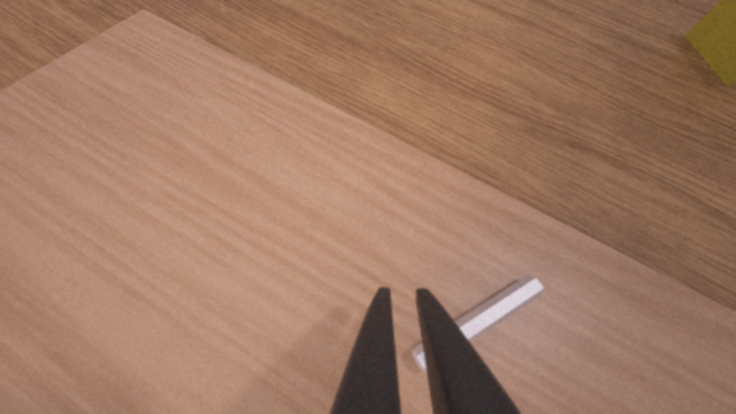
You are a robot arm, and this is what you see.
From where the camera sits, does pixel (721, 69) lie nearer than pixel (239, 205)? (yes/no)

no

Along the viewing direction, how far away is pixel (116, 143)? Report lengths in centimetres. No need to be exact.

14

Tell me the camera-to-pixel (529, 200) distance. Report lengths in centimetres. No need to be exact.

15

